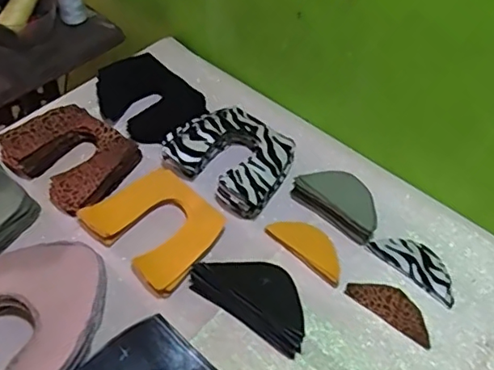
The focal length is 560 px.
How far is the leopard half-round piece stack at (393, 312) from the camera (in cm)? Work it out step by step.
Edges: (345, 287), (430, 347)
True size ≈ 12.1 cm
Size in pixels = √((430 - 345)² + (347 - 287)²) = 104 px
Depth = focal length × true size / size in pixels = 560 × 12.1 / 104 = 65.2 cm
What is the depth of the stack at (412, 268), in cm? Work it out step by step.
Edges: (367, 242), (453, 304)
True size ≈ 13.0 cm
Size in pixels = √((453 - 367)² + (304 - 242)²) = 106 px
Depth = focal length × true size / size in pixels = 560 × 13.0 / 106 = 68.7 cm
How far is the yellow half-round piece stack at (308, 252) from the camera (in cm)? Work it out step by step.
Edges: (267, 224), (339, 282)
True size ≈ 11.4 cm
Size in pixels = √((339 - 267)² + (282 - 224)²) = 92 px
Depth = focal length × true size / size in pixels = 560 × 11.4 / 92 = 69.4 cm
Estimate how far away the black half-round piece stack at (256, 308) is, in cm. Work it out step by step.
Edges: (193, 265), (302, 342)
True size ≈ 15.0 cm
Size in pixels = √((302 - 193)² + (342 - 265)²) = 133 px
Depth = focal length × true size / size in pixels = 560 × 15.0 / 133 = 63.2 cm
